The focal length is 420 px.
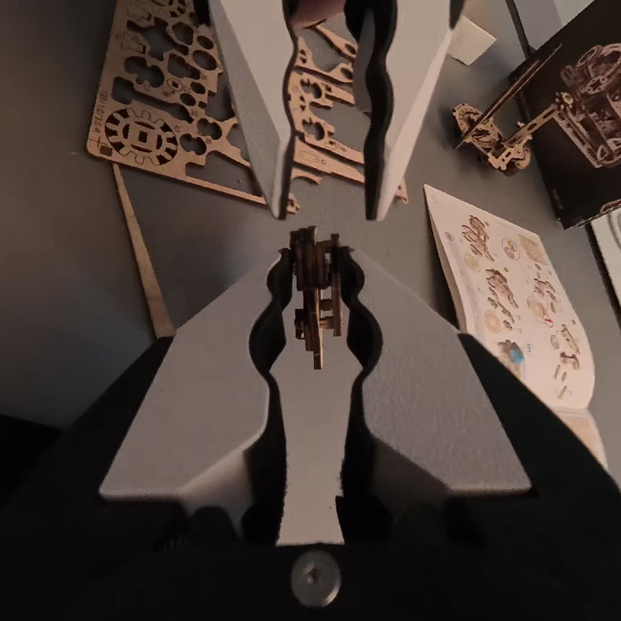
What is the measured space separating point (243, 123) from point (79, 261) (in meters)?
0.085

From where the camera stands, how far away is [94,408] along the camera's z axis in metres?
0.080

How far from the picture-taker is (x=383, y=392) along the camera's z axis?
0.266 ft

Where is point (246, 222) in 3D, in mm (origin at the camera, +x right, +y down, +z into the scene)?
(-31, -44, 205)

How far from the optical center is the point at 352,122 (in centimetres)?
27.5

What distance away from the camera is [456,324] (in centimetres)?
26.4

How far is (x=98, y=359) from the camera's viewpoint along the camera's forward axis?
154mm

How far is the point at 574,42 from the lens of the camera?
0.385 m

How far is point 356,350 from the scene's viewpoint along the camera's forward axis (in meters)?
0.108

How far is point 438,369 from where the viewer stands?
0.086 metres

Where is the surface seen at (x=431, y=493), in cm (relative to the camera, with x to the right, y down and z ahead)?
(1.9, 2.8, 6.5)

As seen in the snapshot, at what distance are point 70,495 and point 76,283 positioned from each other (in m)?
0.112

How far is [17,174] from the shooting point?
6.22 inches

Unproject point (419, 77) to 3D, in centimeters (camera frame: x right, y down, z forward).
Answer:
(3.5, -7.5, 12.7)
